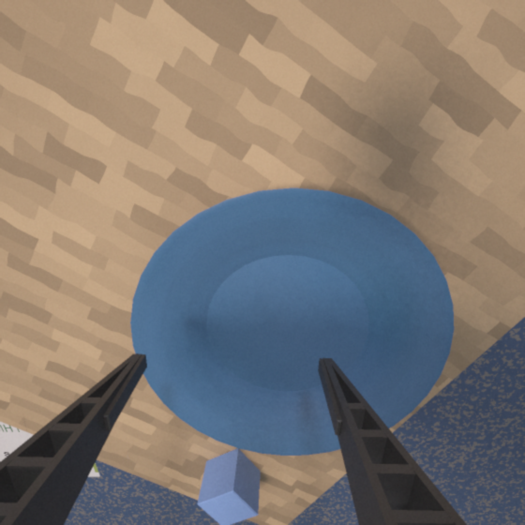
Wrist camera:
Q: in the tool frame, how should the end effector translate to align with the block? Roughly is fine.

Left 1 centimeter / down 12 centimeters

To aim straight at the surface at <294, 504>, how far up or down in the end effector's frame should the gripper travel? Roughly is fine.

Down 18 centimeters

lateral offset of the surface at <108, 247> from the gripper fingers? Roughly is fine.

Left 7 centimeters

